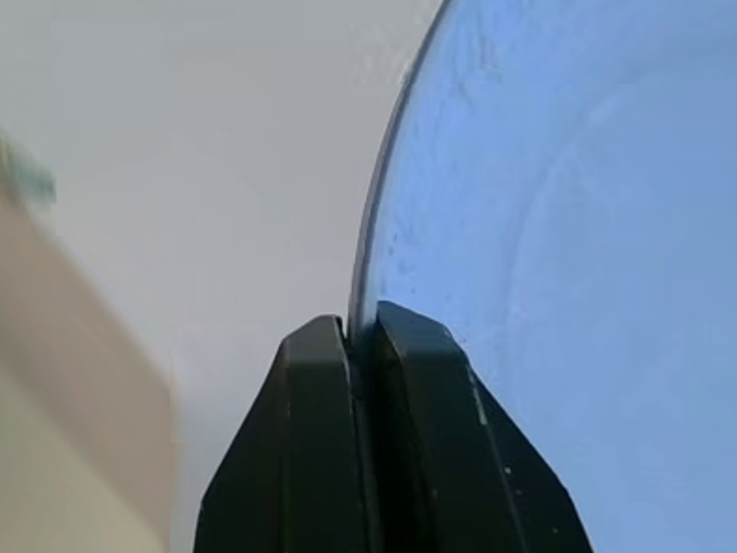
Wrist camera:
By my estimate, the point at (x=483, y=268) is 122 millimetres from the camera.
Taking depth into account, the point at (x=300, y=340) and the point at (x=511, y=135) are 60 millimetres apart.
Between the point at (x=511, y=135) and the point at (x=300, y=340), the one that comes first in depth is the point at (x=300, y=340).
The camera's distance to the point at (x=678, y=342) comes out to 143 millimetres.
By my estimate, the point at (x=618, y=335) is 137 millimetres from the camera.
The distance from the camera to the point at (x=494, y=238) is 124 millimetres.
